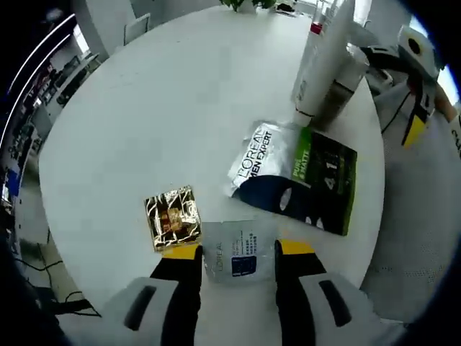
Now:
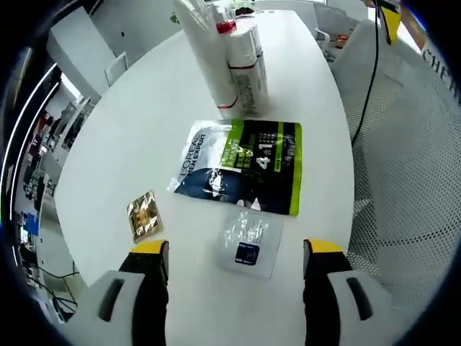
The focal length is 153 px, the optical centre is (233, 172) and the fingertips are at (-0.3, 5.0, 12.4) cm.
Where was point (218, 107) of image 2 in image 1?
[299, 111]
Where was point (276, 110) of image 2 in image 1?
[334, 129]
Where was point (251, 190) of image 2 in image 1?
[315, 208]
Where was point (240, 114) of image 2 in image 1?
[309, 123]
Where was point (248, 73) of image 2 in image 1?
[347, 95]
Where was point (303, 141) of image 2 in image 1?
[357, 169]
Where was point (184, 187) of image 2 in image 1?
[244, 192]
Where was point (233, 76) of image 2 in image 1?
[331, 91]
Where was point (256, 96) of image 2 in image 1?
[335, 114]
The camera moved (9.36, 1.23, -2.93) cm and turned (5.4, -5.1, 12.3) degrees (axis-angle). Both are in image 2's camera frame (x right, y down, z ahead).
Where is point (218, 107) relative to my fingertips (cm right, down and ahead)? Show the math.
In image 1: (299, 111)
Lens distortion: too large to triangulate
Depth ~ 18.7 cm
Right of the camera ~ -2.0 cm
Down from the camera ~ -8.6 cm
From the fingertips = (right, down, depth) - fingertips = (-2.0, -8.6, 18.7) - (-0.3, 5.0, 12.4) = (-1.7, -13.6, 6.3) cm
Would the fingertips close on that exact spot? no
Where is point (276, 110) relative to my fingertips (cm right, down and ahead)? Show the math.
In image 1: (334, 129)
Lens distortion: too large to triangulate
Depth ~ 20.4 cm
Right of the camera ~ 6.2 cm
Down from the camera ~ -9.0 cm
From the fingertips = (right, down, depth) - fingertips = (6.2, -9.0, 20.4) - (-0.3, 5.0, 12.4) = (6.5, -14.0, 8.0) cm
Would the fingertips close on that exact spot? no
